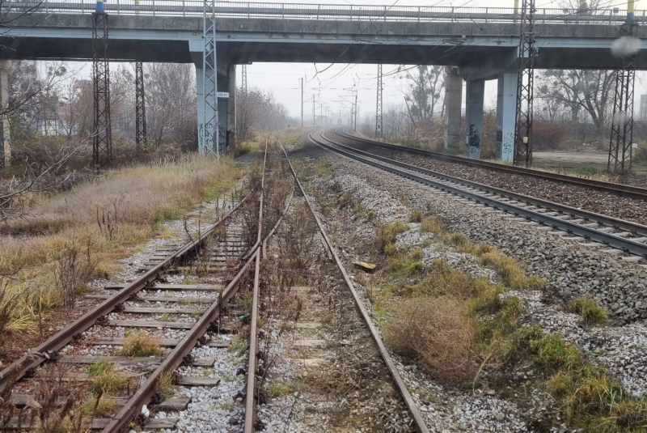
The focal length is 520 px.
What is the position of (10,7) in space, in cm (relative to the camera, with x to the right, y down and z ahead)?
(-347, -231, 572)

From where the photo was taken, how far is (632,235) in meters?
8.85

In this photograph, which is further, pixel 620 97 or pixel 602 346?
pixel 620 97

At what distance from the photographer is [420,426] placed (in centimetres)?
404

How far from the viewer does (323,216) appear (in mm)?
14250

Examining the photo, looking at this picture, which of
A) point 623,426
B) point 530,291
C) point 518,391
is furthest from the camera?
point 530,291

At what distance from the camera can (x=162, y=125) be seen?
38.3 metres

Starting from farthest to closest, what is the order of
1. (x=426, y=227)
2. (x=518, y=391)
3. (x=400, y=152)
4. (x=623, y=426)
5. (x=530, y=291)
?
(x=400, y=152)
(x=426, y=227)
(x=530, y=291)
(x=518, y=391)
(x=623, y=426)

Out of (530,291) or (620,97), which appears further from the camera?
(620,97)

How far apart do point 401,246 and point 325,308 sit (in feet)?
10.4

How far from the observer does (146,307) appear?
6555 millimetres

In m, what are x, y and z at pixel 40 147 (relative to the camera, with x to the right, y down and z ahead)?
(-16.53, -4.01, 30.16)

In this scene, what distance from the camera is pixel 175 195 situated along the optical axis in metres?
15.4

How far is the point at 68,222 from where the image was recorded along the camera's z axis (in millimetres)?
11523

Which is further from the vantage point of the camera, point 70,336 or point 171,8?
point 171,8

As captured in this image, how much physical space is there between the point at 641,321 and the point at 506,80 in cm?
2589

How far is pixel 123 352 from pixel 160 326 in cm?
77

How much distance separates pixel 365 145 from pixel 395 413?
35345 millimetres

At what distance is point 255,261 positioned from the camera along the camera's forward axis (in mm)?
8672

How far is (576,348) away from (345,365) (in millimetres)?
2302

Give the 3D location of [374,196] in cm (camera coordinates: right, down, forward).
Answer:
(148, -58, 1488)

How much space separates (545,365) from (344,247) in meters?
6.00

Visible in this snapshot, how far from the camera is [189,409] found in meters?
4.25
